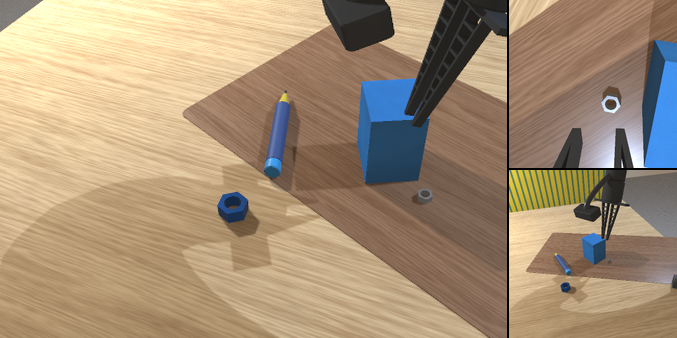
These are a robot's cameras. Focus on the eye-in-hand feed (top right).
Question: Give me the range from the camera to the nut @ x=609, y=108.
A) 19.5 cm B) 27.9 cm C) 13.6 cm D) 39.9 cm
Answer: A) 19.5 cm

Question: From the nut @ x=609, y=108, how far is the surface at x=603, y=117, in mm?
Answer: 12 mm

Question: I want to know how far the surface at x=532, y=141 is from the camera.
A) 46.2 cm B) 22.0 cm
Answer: B) 22.0 cm

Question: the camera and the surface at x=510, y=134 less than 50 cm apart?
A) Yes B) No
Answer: A) Yes

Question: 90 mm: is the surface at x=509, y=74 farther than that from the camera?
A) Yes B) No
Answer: A) Yes

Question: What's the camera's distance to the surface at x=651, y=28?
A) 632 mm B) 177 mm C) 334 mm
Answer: B) 177 mm

